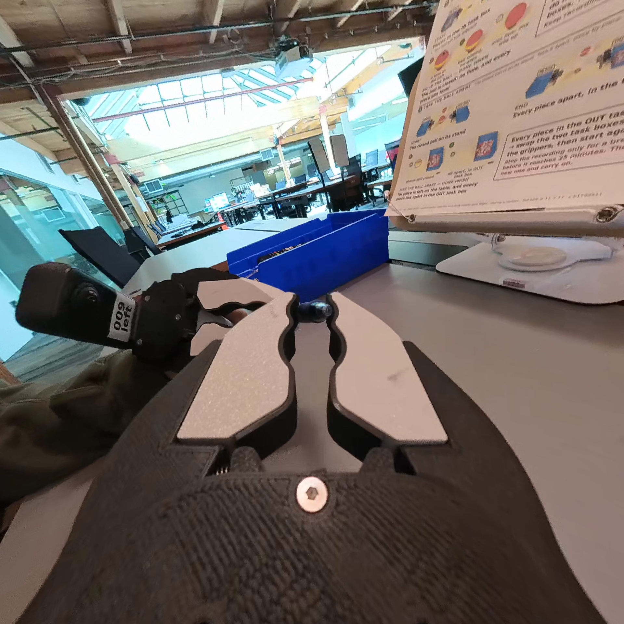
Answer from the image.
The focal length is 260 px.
Prompt: Depth reading at the spot at (282, 297), in meters?
Response: 0.120 meters

Prompt: Has the spot at (478, 356) got more than 0.52 meters of space between it and the camera? Yes or no?
Response: No

Prompt: So how far away from us is the spot at (548, 423) in this picture, in meters?
Response: 0.183 meters

Prompt: For this image, determine the depth of the spot at (349, 419). Use meters.
Response: 0.068 meters

Prompt: What's the range from the camera to the spot at (15, 403), in meters?
Response: 0.272 meters

Prompt: i need the depth for the spot at (402, 5)
Use meters.
Response: 4.735 meters

